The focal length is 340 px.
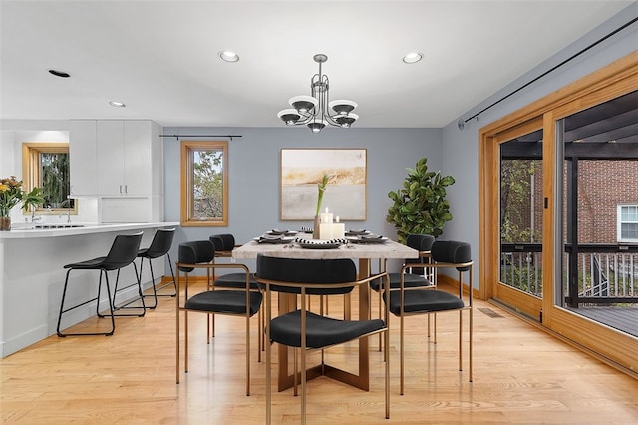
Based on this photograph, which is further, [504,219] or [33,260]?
[504,219]

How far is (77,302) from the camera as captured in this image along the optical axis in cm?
333

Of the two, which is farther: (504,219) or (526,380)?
(504,219)

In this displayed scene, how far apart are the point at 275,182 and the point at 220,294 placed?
3326mm

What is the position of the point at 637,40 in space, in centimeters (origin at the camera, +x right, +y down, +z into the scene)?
(205, -111, 217)

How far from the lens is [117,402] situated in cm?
196

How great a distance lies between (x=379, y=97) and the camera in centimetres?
397

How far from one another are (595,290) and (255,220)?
169 inches

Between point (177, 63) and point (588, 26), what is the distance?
10.9 feet

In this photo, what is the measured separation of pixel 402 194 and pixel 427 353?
3.14 meters

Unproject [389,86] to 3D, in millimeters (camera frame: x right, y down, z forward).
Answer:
(756, -1357, 3613)

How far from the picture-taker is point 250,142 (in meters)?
5.39

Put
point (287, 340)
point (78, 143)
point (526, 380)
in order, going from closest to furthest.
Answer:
point (287, 340) → point (526, 380) → point (78, 143)

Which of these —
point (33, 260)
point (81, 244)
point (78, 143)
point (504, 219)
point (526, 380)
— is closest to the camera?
point (526, 380)

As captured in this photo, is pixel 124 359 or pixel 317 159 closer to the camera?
pixel 124 359

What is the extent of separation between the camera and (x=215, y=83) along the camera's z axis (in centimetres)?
354

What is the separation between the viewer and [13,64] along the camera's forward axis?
10.2 ft

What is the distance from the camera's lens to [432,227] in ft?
15.6

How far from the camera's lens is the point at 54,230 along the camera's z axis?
2.75m

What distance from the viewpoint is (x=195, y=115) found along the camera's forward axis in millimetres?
4734

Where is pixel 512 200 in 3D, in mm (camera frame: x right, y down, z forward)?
(2249, -145, 3896)

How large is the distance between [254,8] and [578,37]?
8.15 ft

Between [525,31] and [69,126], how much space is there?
5.85 metres
